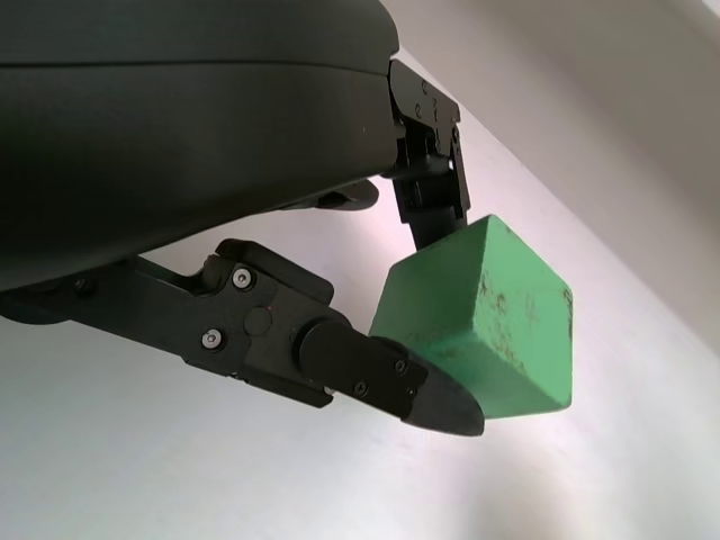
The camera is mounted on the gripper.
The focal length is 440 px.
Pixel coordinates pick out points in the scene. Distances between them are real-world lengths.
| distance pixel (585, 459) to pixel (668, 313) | 28.4 cm. |
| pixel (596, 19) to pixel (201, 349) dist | 42.7 cm. |
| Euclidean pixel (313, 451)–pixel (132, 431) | 5.9 cm. |
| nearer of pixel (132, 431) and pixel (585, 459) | Pixel (132, 431). |
